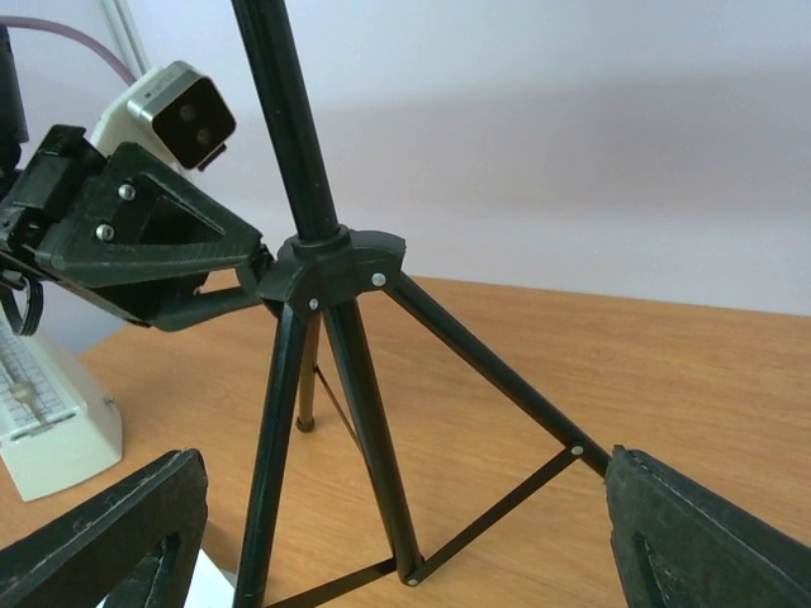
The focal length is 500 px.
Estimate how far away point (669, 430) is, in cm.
43.5
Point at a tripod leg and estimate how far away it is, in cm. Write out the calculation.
Pixel: (292, 332)
Opposite edges: (256, 455), (286, 460)
Span in pixels = √((286 − 256)² + (460 − 455)²) = 30 px
Actual span ≈ 1.3 cm
Depth = focal length × actual span ÷ span in pixels = 500 × 1.3 ÷ 30 = 21.7 cm
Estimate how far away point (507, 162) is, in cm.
61.2
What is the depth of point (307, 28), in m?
0.649
